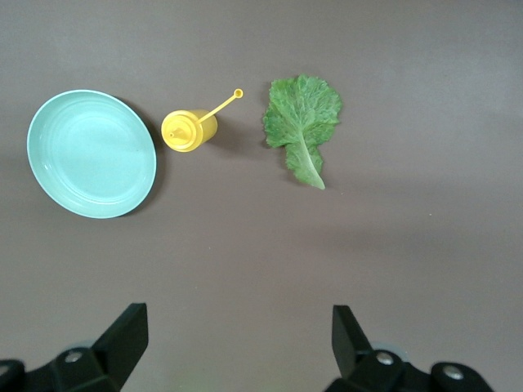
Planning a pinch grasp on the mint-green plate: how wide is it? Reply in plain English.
Best guess: 200 millimeters.
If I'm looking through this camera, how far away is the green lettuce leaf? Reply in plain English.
It's roughly 469 millimeters from the lens.
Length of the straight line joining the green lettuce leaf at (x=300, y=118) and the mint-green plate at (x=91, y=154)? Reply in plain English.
Just about 332 millimeters.
